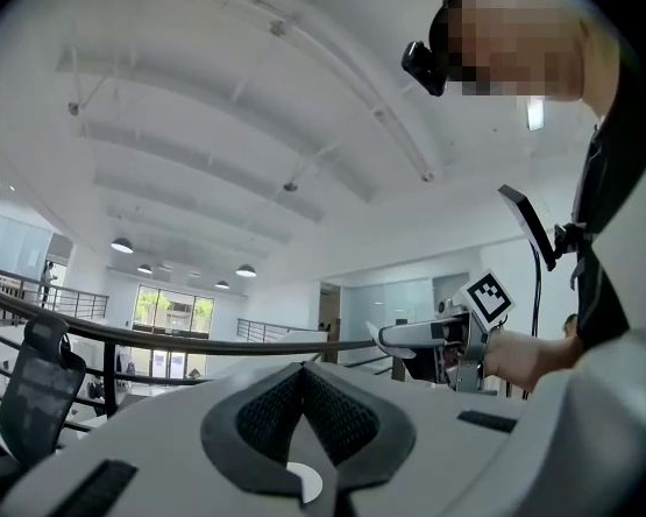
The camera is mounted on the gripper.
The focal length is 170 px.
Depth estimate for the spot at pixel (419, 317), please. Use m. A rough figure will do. 4.1 meters
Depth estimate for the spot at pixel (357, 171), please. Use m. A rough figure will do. 3.1 meters
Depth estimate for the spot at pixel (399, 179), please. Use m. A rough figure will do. 3.2 meters
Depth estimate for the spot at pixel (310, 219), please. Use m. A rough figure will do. 4.5 meters
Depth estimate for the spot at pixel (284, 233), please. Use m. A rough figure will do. 5.5 meters
